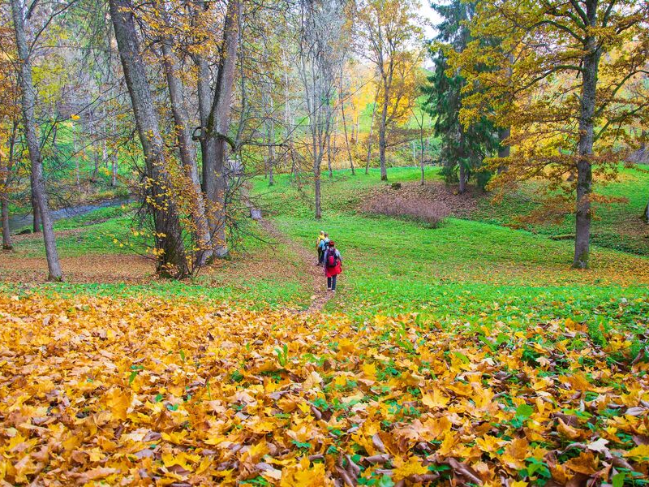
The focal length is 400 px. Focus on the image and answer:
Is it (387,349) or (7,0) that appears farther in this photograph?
(7,0)

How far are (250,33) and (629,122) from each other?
12528mm

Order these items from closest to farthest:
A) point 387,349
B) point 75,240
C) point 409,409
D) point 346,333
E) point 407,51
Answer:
point 409,409 < point 387,349 < point 346,333 < point 75,240 < point 407,51

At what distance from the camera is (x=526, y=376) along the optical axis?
3200 millimetres

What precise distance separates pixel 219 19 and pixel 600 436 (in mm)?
13674

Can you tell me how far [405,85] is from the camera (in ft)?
113

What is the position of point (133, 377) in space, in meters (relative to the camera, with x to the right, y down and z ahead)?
(-1.57, 1.11, 3.32)

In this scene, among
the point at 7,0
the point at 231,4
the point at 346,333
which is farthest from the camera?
the point at 231,4

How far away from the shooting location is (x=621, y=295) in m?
7.06

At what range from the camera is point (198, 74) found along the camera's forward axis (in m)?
12.7

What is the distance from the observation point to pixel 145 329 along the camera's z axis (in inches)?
206

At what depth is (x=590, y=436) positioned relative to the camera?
219cm

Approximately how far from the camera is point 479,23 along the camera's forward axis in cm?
1350

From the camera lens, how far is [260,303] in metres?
8.80

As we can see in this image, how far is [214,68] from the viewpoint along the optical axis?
1551 centimetres

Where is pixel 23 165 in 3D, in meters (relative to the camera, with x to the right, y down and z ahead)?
(-10.00, -2.60, 13.40)

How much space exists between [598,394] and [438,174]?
109 ft

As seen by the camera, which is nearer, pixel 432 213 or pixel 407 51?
pixel 432 213

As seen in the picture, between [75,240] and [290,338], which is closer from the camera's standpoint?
[290,338]

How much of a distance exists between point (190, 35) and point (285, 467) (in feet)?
34.9

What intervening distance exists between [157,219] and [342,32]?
22.5 metres

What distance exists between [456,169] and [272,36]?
17.0 meters

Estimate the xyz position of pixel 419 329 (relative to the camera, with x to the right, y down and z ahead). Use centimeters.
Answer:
(118, 107, 497)
